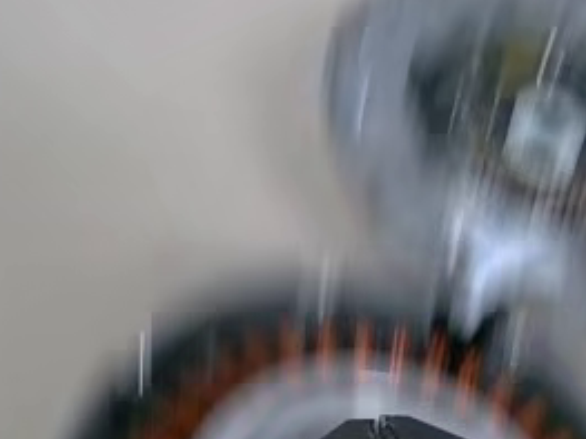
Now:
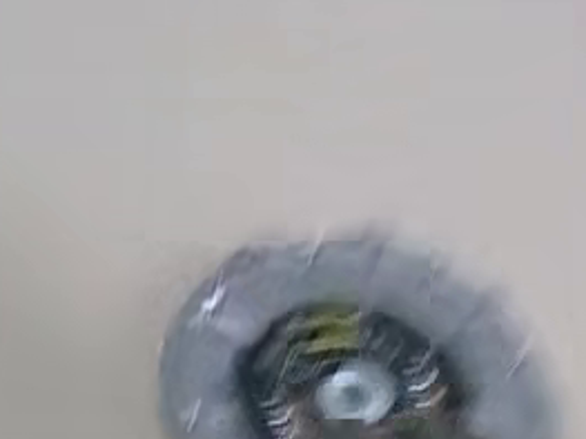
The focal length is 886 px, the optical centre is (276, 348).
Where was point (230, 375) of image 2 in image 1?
[405, 94]
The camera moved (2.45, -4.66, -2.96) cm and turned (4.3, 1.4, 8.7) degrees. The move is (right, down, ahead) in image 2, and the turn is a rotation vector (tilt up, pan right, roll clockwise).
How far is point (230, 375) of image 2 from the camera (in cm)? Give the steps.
Match in image 1: (405, 94)
Lens distortion: small
Corrected for the turn = (405, 94) rotated by (-4.3, -1.4, -8.7) degrees = (347, 150)
Shift in y = 150 − 375 = -225 px
Pixels from centre = 150 − 348 = -198 px
Depth = (focal length × move down − pixels from centre × move ahead) / shift = (886 × (-4.66) − (-198) × (-2.96)) / (-225) = (-4128.76 − 586.08) / (-225) = -4714.84 / (-225) = 21.0 cm
